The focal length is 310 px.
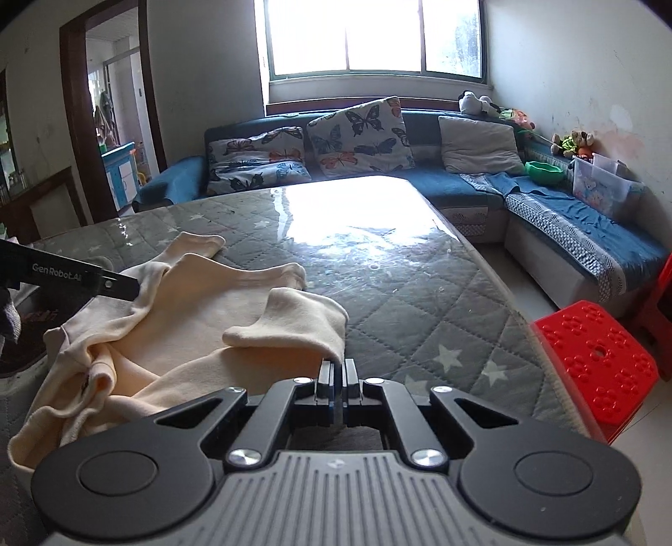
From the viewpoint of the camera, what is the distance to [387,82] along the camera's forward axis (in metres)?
2.244

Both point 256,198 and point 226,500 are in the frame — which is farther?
point 256,198

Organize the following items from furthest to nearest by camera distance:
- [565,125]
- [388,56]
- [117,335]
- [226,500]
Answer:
[388,56] → [565,125] → [117,335] → [226,500]

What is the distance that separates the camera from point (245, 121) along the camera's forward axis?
6.032 ft

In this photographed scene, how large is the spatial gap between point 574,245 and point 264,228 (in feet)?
4.080

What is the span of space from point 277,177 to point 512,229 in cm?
131.6

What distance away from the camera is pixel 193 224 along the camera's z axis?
0.461 metres

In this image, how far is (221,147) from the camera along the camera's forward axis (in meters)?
1.713

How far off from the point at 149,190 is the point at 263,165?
0.699 meters

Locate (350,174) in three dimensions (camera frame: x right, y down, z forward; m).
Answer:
(0.071, -0.682, 1.734)

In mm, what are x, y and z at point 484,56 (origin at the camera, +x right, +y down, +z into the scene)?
(1421, -2294, 2135)

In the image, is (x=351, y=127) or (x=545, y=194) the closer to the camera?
(x=545, y=194)

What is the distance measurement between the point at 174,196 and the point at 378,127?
1.258m

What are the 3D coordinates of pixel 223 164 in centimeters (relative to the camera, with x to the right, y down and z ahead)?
(-70.3, -77.2, 169.2)

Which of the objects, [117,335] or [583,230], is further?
[583,230]

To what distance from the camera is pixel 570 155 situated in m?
1.439

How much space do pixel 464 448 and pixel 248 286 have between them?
21.8cm

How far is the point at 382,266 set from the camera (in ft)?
1.066

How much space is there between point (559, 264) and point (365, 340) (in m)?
1.308

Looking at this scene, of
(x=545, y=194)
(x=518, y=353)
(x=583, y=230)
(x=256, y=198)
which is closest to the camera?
(x=518, y=353)

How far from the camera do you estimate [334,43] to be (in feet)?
6.902

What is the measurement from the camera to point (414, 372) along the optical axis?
0.691ft

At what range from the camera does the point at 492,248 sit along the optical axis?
1.630 meters
